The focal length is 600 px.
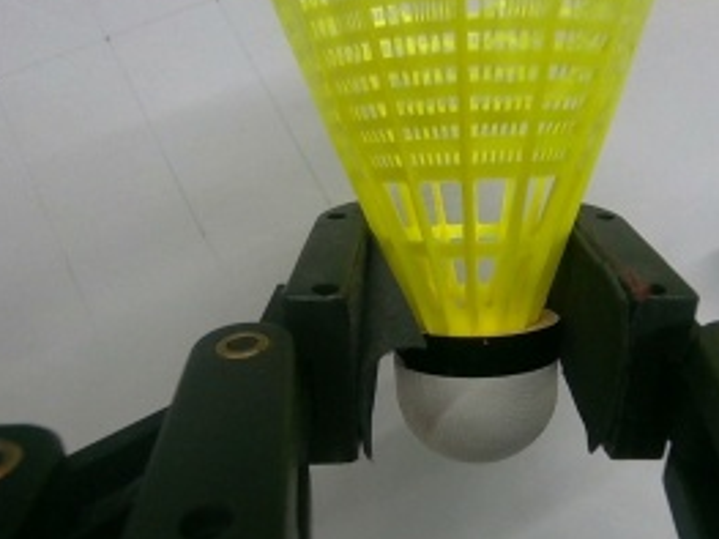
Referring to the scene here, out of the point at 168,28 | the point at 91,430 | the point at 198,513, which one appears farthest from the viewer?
the point at 168,28

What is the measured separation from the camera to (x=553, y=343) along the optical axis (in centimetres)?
8.8

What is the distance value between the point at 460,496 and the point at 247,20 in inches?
5.24

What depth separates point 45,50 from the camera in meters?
0.164

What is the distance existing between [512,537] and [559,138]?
0.093 m

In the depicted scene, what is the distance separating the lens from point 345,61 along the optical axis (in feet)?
0.227

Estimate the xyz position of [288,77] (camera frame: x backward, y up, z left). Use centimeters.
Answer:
(-16.0, 5.0, 1.8)

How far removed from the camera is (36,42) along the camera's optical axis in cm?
16.4

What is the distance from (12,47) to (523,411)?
15.7 cm

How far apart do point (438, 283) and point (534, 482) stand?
0.230 feet

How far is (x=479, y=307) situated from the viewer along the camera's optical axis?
0.084m

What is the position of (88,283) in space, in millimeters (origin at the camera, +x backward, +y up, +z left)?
(-145, -3, 61)

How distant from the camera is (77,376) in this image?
0.138m

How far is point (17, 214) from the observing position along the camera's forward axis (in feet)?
0.492

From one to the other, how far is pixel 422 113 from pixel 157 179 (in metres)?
0.101

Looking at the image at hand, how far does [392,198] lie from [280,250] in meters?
0.072

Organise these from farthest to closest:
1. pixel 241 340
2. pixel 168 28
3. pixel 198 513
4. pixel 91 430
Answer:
pixel 168 28, pixel 91 430, pixel 241 340, pixel 198 513

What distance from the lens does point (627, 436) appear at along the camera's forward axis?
75mm

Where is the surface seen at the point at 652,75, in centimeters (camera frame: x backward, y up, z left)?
(-15.8, 5.4, -8.2)

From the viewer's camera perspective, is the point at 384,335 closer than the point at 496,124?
No

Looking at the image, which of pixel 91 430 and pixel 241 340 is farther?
pixel 91 430

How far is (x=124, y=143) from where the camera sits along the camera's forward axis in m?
0.155

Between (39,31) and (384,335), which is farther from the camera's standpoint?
(39,31)
